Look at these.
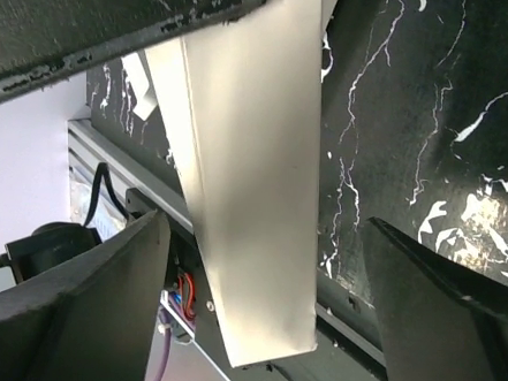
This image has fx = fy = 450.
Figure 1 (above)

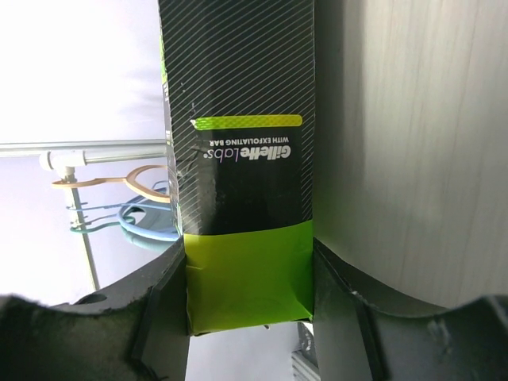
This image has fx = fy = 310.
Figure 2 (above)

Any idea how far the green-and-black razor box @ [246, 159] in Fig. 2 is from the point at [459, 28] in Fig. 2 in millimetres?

69 mm

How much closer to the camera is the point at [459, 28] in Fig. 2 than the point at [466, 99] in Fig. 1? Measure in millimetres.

129 mm

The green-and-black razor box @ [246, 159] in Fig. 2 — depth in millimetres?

103 mm

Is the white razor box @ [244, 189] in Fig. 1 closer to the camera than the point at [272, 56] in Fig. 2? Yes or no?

no

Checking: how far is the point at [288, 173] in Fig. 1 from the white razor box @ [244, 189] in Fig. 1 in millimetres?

12 mm

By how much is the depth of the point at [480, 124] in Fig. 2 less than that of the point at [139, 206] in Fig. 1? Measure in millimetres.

417 mm

